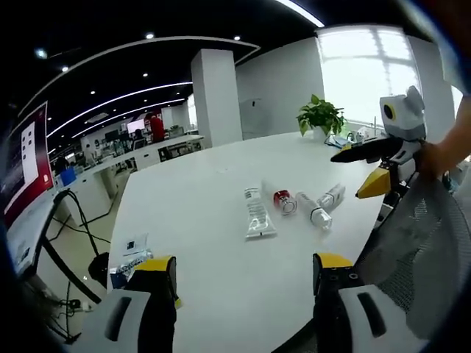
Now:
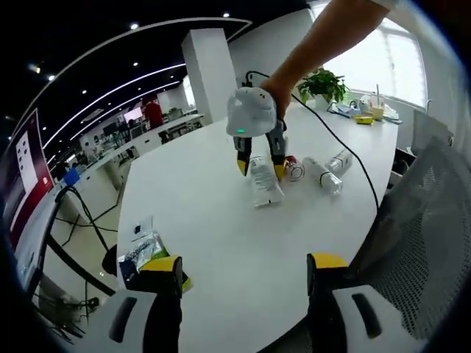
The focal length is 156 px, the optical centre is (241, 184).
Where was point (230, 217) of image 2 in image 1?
[222, 245]
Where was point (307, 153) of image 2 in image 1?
[300, 188]
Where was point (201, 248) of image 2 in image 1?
[192, 271]
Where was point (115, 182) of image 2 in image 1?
[109, 189]
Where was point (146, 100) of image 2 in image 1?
[150, 113]
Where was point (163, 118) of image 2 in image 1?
[164, 133]
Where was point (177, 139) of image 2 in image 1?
[178, 158]
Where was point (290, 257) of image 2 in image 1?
[276, 286]
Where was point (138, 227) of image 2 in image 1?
[132, 243]
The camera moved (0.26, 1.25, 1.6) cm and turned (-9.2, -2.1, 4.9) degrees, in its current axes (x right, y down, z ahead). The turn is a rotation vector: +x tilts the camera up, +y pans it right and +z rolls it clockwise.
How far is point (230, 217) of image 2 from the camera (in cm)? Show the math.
Same point in image 1: (222, 245)
Lens distortion: small
Corrected for the turn = (222, 245) rotated by (9.2, 2.1, -4.9) degrees = (233, 219)
Shift in x = 233 - 230 = 3 px, too small to triangulate
Depth ≈ 27.3 cm
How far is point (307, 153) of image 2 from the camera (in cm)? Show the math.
Same point in image 1: (300, 188)
Lens distortion: too large to triangulate
Depth ≈ 41.5 cm
